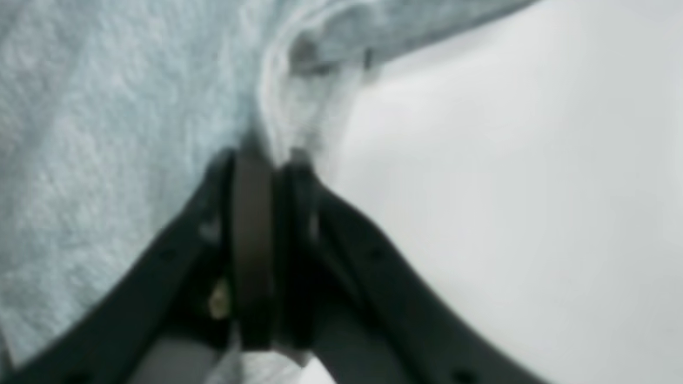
Q: Is the point at (661, 260) more distant from the camera than 0.24m? Reply YES or NO.
A: NO.
Q: quick check: the point at (659, 39) or the point at (396, 154) closer to cam? Reply in plain English.
A: The point at (659, 39) is in front.
Q: How much distance separates the camera from the point at (586, 309) in m? Reply in plain English.
A: 0.123m, roughly.
Q: distance from camera to the point at (588, 122) in m? Reply in plain English.
A: Maybe 0.120m.
